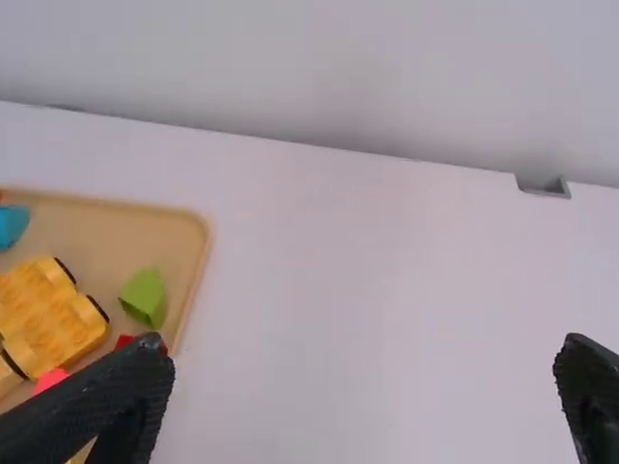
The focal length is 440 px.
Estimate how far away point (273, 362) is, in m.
0.34
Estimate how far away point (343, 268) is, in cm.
41.0
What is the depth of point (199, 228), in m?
0.41
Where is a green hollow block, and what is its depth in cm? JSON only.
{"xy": [143, 301], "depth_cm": 32.8}
